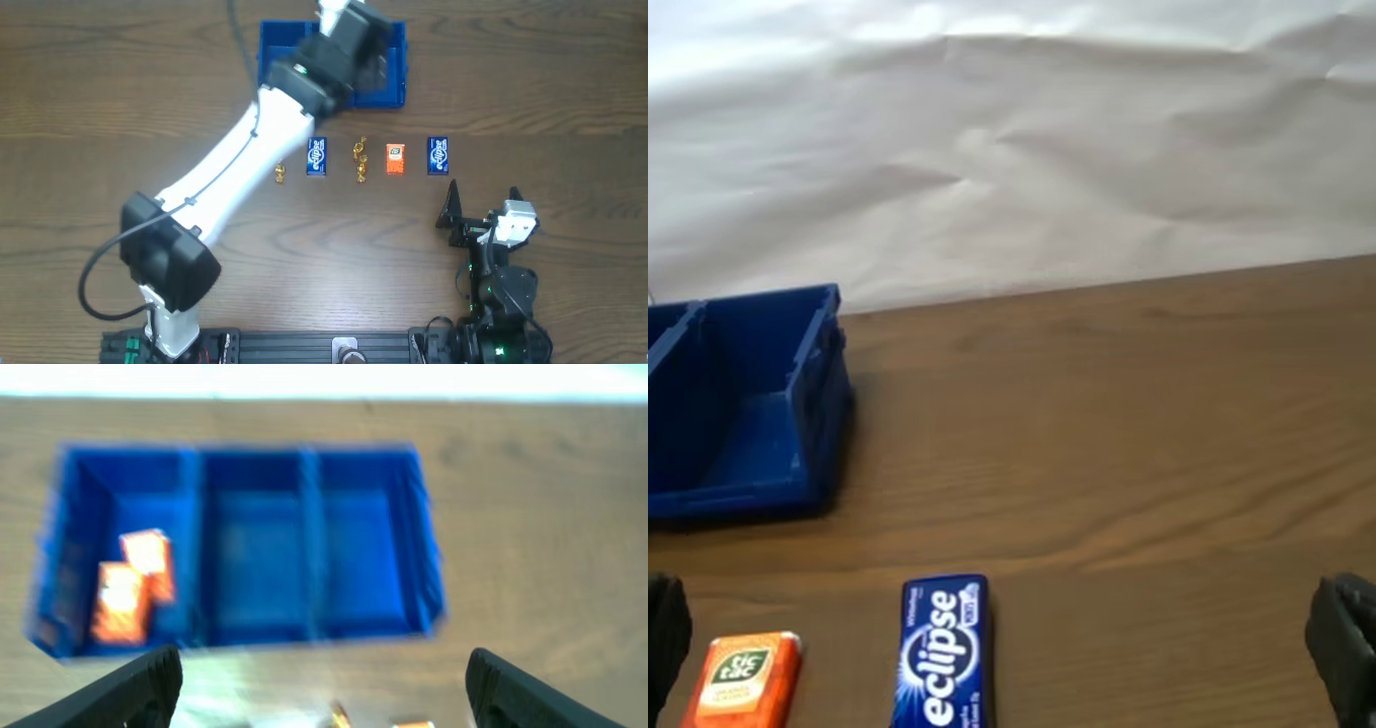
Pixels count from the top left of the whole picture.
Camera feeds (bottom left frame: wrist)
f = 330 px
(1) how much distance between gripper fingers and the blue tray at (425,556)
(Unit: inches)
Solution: 8.0
